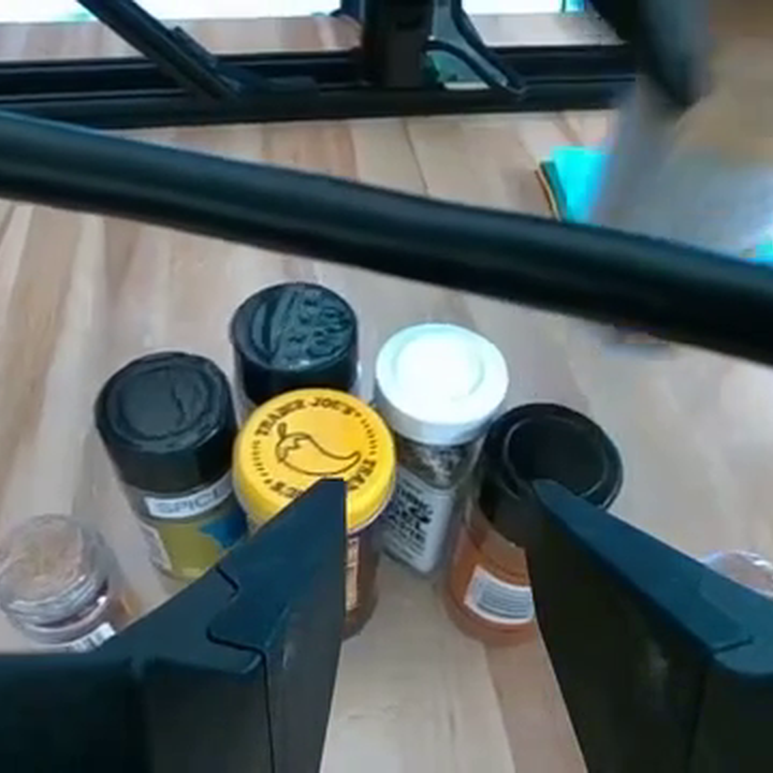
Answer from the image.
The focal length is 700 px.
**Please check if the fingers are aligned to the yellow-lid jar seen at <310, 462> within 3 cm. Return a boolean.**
False

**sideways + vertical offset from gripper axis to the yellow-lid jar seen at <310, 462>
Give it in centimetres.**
left 3.0, down 3.7

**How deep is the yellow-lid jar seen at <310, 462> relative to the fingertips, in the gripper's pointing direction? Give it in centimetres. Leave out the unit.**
9.0

